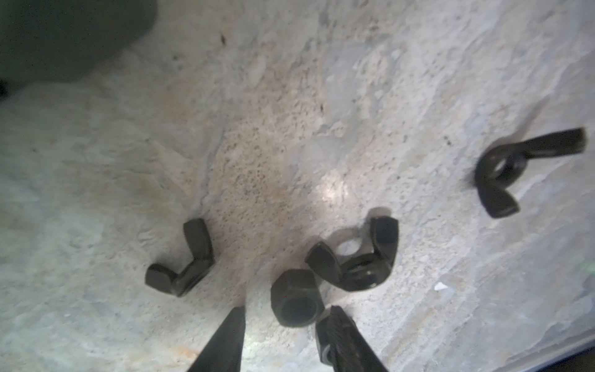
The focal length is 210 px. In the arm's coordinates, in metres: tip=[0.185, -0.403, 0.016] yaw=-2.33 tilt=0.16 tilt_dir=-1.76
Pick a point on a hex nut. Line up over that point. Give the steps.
Hex nut: at (296, 300)
Spot straight below the gripper: (289, 312)
Offset right in the image ≈ 0.001 m
Offset up in the image ≈ 0.013 m
Image right, in the arm's axes = (cos(yaw), sin(yaw)) = (cos(-2.33), sin(-2.33)) = (-0.688, -0.725)
Image up, in the arm's axes = (-sin(yaw), cos(yaw)) = (0.725, -0.688)
Move = offset right × image right + offset up × image up = 0.001 × (-0.688, -0.725) + 0.013 × (0.725, -0.688) = (0.009, -0.010) m
New position = tip + move = (0.185, -0.403) + (0.009, -0.010) = (0.194, -0.413) m
Distance to move = √(0.009² + (-0.010)²) = 0.013 m
Lined up to begin with (within 0.02 m)? 0.013 < 0.02, so yes
